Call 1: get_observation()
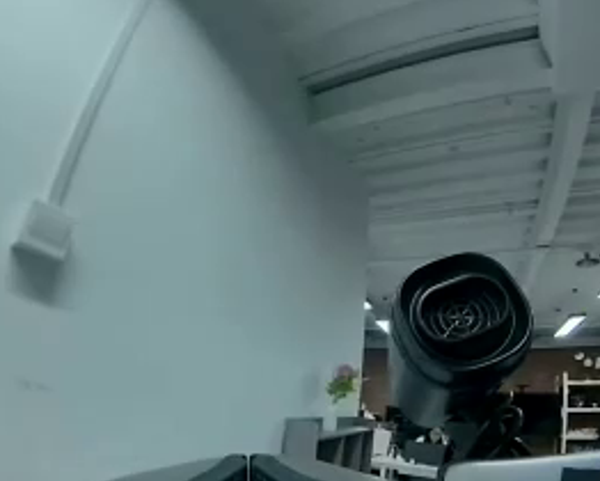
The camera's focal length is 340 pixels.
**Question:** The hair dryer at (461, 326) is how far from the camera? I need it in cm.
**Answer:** About 15.5 centimeters.

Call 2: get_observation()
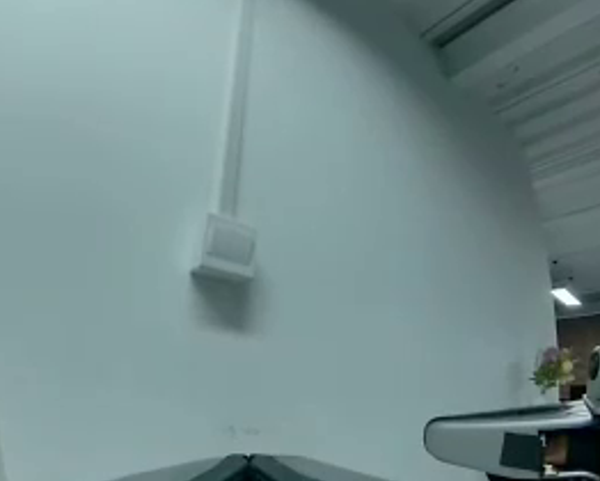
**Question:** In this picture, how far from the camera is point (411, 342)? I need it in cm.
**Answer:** About 74.8 centimeters.

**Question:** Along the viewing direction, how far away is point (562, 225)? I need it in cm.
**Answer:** About 300.7 centimeters.

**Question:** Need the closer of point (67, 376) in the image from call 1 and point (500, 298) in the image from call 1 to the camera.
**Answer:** Point (500, 298) in the image from call 1.

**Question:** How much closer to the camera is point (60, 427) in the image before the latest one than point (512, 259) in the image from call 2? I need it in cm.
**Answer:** 82.5 centimeters.

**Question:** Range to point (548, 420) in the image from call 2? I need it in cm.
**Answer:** About 14.4 centimeters.

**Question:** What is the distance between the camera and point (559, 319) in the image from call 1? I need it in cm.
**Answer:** About 453.1 centimeters.

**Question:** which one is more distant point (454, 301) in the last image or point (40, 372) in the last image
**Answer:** Point (454, 301) in the last image.

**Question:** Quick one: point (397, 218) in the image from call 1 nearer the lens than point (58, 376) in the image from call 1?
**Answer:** Nope.

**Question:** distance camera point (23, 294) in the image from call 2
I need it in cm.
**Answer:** About 33.1 centimeters.

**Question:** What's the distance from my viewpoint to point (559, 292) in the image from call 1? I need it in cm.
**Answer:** About 392.2 centimeters.

